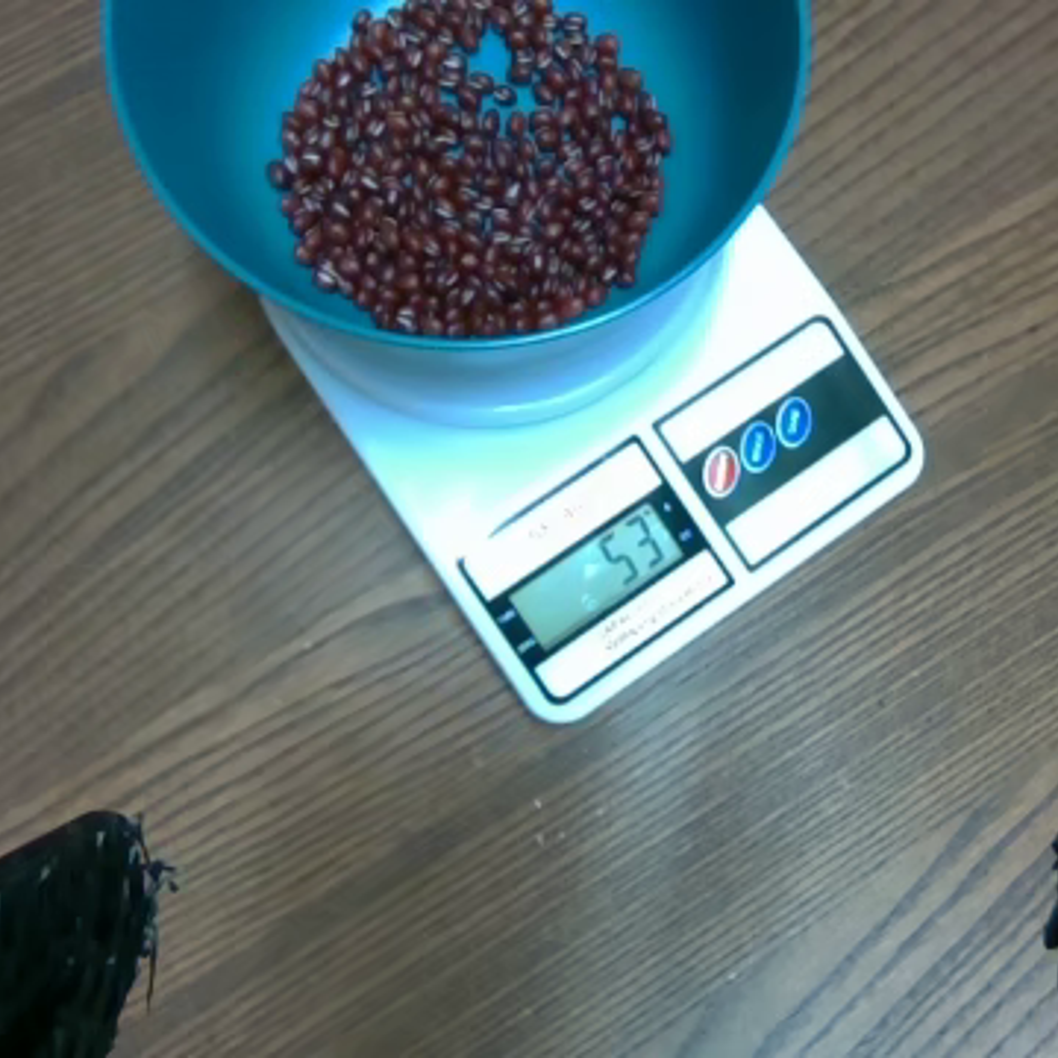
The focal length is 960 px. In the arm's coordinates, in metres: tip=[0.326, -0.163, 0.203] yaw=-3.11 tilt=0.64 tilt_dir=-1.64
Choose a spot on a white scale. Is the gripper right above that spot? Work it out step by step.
White scale: pixel (621, 471)
Spot straight below the gripper: (564, 758)
Offset right in the image ≈ 0.016 m
Offset up in the image ≈ 0.087 m
Image right, in the arm's axes = (cos(yaw), sin(yaw)) = (cos(-3.11), sin(-3.11)) = (-1.000, -0.032)
Image up, in the arm's axes = (-sin(yaw), cos(yaw)) = (0.032, -1.000)
Move = offset right × image right + offset up × image up = 0.016 × (-1.000, -0.032) + 0.087 × (0.032, -1.000) = (-0.013, -0.088) m
New position = tip + move = (0.326, -0.163) + (-0.013, -0.088) = (0.313, -0.251) m
Length of the move = √((-0.013)² + (-0.088)²) = 0.089 m
Lined up (within 0.02 m)? 0.089 ≥ 0.02, so no
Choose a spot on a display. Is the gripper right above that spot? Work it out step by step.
Display: pixel (627, 556)
Spot straight below the gripper: (564, 758)
Offset right in the image ≈ 0.018 m
Offset up in the image ≈ 0.061 m
Image right, in the arm's axes = (cos(yaw), sin(yaw)) = (cos(-3.11), sin(-3.11)) = (-1.000, -0.032)
Image up, in the arm's axes = (-sin(yaw), cos(yaw)) = (0.032, -1.000)
Move = offset right × image right + offset up × image up = 0.018 × (-1.000, -0.032) + 0.061 × (0.032, -1.000) = (-0.016, -0.062) m
New position = tip + move = (0.326, -0.163) + (-0.016, -0.062) = (0.310, -0.225) m
Length of the move = √((-0.016)² + (-0.062)²) = 0.064 m
Lined up (within 0.02 m)? 0.064 ≥ 0.02, so no
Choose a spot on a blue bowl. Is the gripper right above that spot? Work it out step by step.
Blue bowl: pixel (210, 57)
Spot straight below the gripper: (564, 758)
Offset right in the image ≈ -0.099 m
Offset up in the image ≈ 0.185 m
Image right, in the arm's axes = (cos(yaw), sin(yaw)) = (cos(-3.11), sin(-3.11)) = (-1.000, -0.032)
Image up, in the arm's axes = (-sin(yaw), cos(yaw)) = (0.032, -1.000)
Move = offset right × image right + offset up × image up = -0.099 × (-1.000, -0.032) + 0.185 × (0.032, -1.000) = (0.105, -0.182) m
New position = tip + move = (0.326, -0.163) + (0.105, -0.182) = (0.431, -0.345) m
Length of the move = √(0.105² + (-0.182)²) = 0.210 m
Lined up (within 0.02 m)? 0.210 ≥ 0.02, so no
